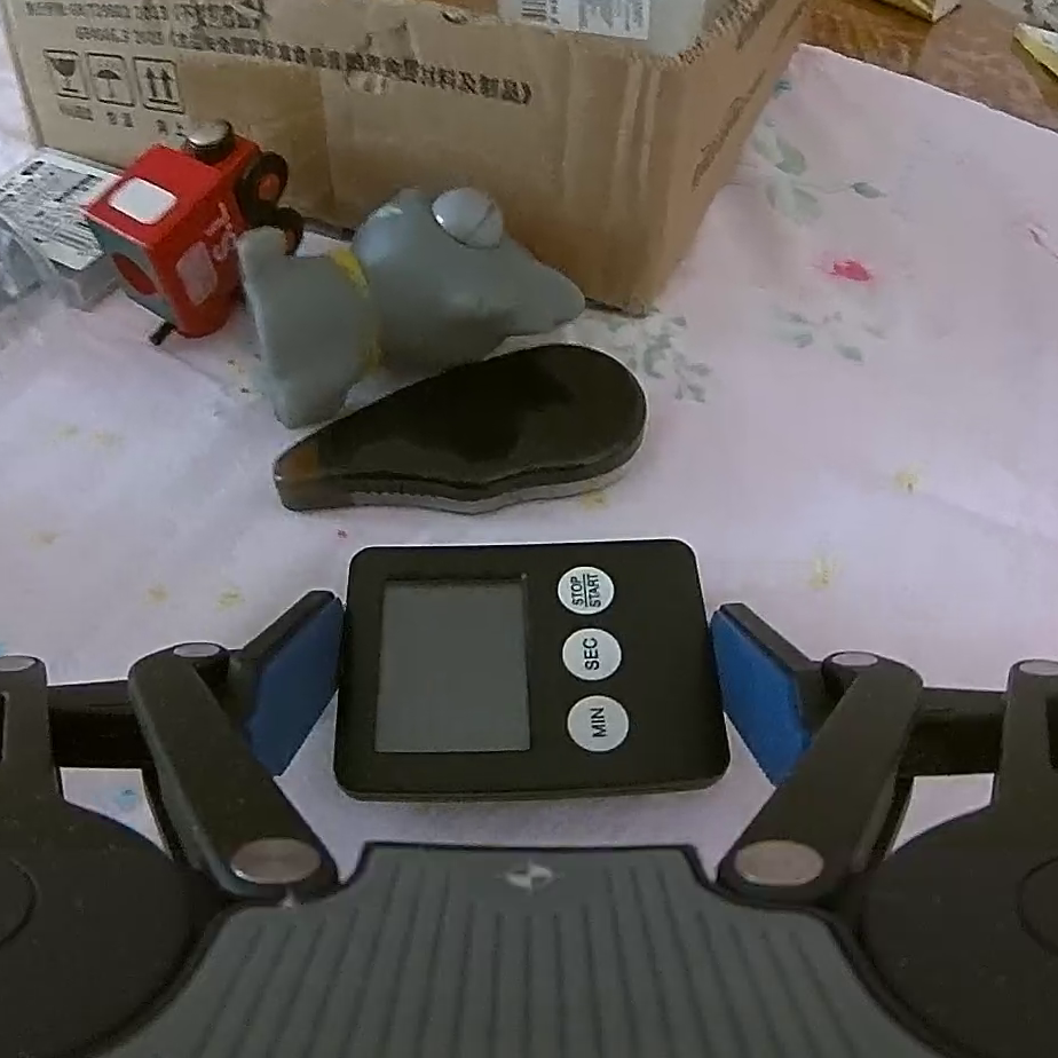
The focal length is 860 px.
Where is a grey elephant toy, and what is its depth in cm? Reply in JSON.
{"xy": [433, 279], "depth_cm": 18.3}
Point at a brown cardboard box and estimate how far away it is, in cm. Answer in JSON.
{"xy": [605, 145], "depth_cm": 19.3}
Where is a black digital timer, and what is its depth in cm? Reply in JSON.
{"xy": [497, 672], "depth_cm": 13.4}
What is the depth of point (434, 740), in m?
0.127
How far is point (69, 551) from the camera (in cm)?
17.5
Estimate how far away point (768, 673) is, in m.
0.108
